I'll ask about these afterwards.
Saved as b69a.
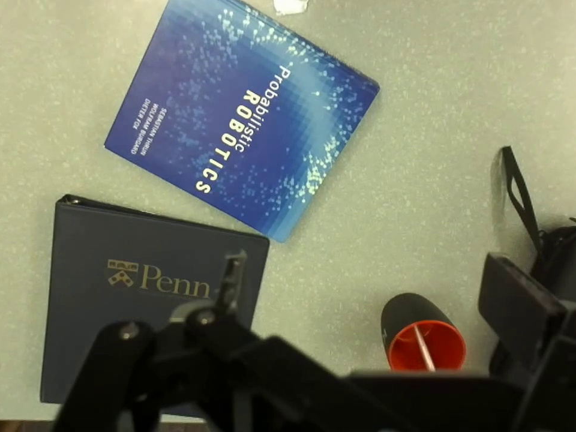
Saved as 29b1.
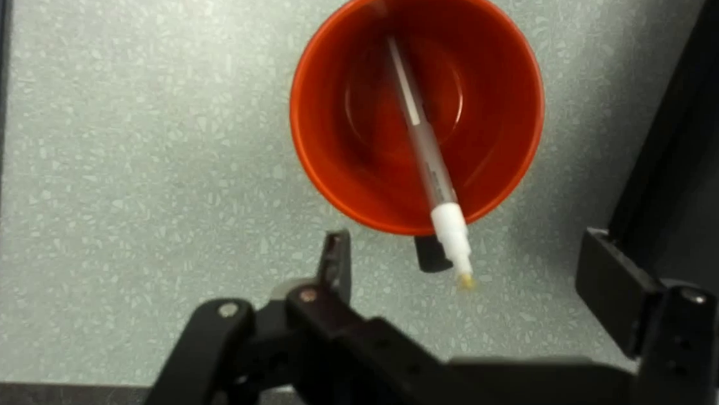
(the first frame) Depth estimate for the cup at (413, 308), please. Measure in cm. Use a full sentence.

The distance from the camera to the cup at (413, 308) comes out to 53.6 centimetres.

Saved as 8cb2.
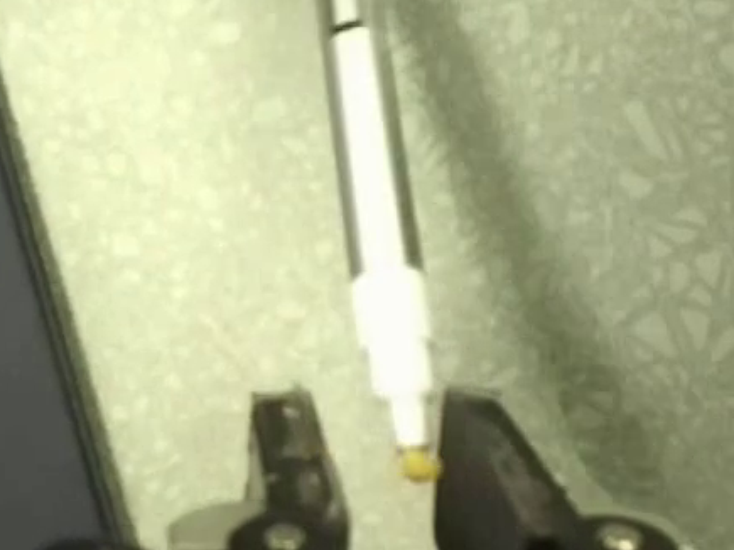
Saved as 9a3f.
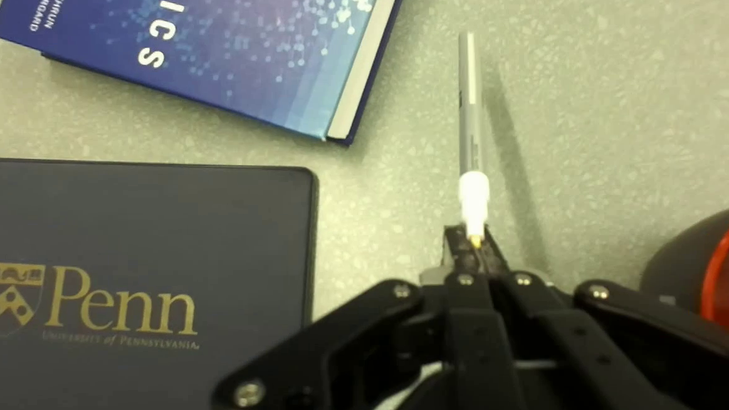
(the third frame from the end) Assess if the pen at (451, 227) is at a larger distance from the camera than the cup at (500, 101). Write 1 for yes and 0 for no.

0

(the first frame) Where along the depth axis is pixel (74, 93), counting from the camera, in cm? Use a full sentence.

Relative to the camera, pixel (74, 93) sits at a depth of 50.9 centimetres.

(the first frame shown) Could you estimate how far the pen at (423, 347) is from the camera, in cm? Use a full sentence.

The z-distance from the camera to the pen at (423, 347) is 53.8 centimetres.

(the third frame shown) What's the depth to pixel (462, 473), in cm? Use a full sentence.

Pixel (462, 473) appears at a camera distance of 16.4 centimetres.

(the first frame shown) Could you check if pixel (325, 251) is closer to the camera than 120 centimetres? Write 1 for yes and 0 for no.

1

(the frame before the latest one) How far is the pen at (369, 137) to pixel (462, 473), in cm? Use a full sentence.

A straight line from the pen at (369, 137) to pixel (462, 473) would be 5.6 centimetres long.

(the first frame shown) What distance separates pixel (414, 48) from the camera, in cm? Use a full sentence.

Pixel (414, 48) sits 49.3 centimetres from the camera.

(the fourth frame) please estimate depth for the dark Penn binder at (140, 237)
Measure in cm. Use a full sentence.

The range from the camera to the dark Penn binder at (140, 237) is 27.2 centimetres.

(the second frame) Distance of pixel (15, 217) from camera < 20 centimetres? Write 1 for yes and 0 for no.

0

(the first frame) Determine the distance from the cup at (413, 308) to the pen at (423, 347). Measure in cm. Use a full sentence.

distance from the cup at (413, 308) to the pen at (423, 347) is roughly 4.9 centimetres

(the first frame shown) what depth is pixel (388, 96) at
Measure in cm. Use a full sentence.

Seen from the camera, pixel (388, 96) lies at a depth of 51.0 centimetres.

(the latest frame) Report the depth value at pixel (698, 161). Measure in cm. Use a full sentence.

Pixel (698, 161) lies at roughly 22.4 centimetres from the camera.

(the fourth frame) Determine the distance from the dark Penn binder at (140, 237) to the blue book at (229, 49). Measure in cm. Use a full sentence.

The distance of the dark Penn binder at (140, 237) from the blue book at (229, 49) is about 12.0 centimetres.

